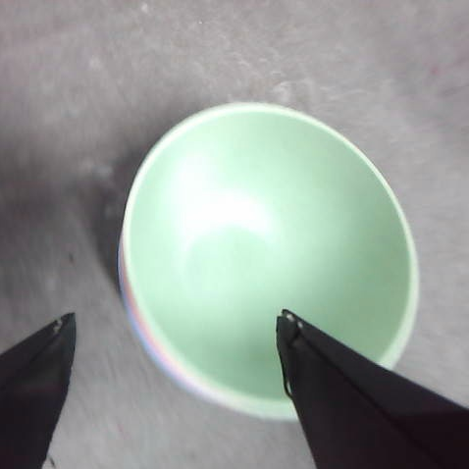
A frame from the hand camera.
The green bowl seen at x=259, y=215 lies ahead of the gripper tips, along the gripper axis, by 18 centimeters.
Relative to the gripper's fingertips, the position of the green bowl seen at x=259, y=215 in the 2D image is higher.
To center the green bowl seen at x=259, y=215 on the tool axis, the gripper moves 6 centimeters right and 2 centimeters down.
